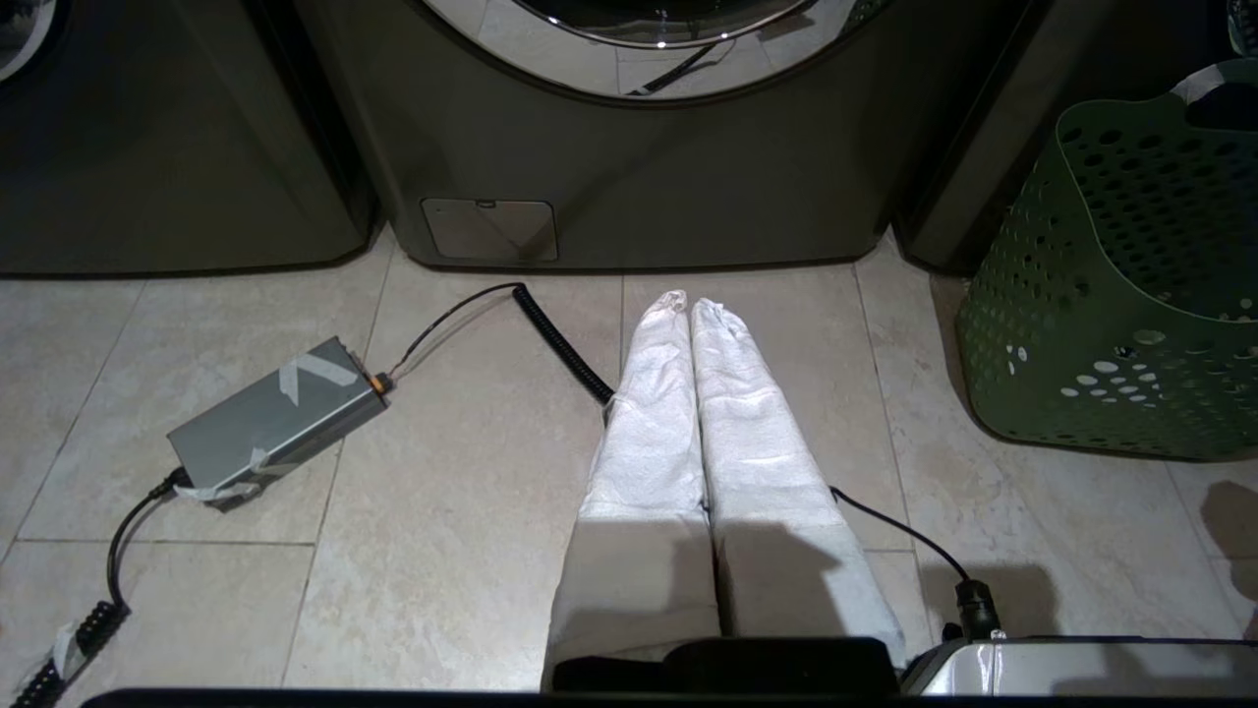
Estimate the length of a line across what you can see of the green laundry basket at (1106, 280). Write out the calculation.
True size ~ 38.4 cm
Endpoints: (1106, 99), (1106, 451)
Size in pixels = 451 - 99 = 352 px
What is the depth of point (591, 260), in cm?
86.0
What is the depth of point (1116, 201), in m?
0.72
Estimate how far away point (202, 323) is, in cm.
84.9
